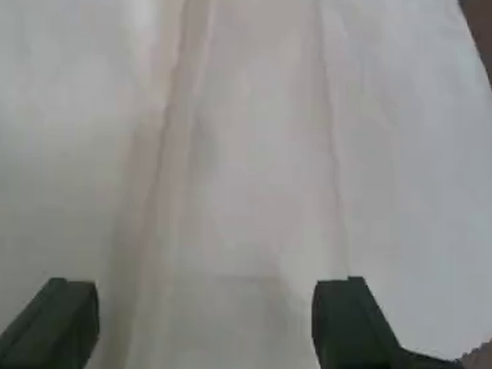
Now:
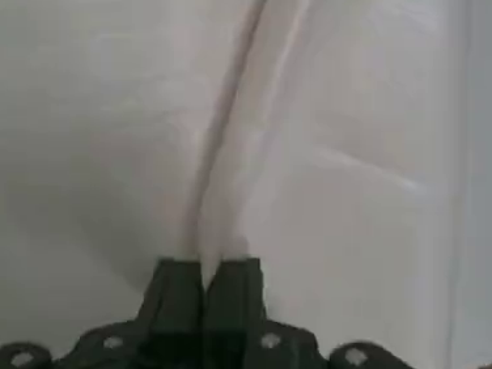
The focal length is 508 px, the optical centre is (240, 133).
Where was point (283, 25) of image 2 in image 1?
[193, 176]
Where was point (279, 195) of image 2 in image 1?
[210, 297]
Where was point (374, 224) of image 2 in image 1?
[287, 305]
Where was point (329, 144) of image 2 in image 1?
[242, 253]
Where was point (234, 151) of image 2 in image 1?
[170, 273]
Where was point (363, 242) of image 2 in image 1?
[280, 320]
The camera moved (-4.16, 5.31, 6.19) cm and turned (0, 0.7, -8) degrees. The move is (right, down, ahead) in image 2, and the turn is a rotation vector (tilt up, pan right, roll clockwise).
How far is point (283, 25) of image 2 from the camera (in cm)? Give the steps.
In image 1: (193, 176)
Lens distortion: small
With the camera's turn undone = (193, 176) rotated by (0, -0.7, 8) degrees = (181, 169)
Parallax in y = 169 - 25 = 144 px
Pixels from centre = 169 - 133 = 36 px
Depth = (focal length * move down - pixels from centre * move ahead) / parallax = (508 * 5.31 - 36 * 6.19) / 144 = (2697.48 - 222.84) / 144 = 2474.64 / 144 = 17.2 cm
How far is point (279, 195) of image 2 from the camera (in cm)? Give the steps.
In image 1: (210, 297)
Lens distortion: small
With the camera's turn undone = (210, 297) rotated by (0, -0.7, 8) degrees = (181, 291)
Parallax in x = 181 - 279 = -98 px
Pixels from centre = 181 - 240 = -59 px
Depth = (focal length * move right - pixels from centre * move ahead) / parallax = (508 * (-4.16) - (-59) * 6.19) / (-98) = (-2113.28 - (-365.21)) / (-98) = -1748.07 / (-98) = 17.8 cm
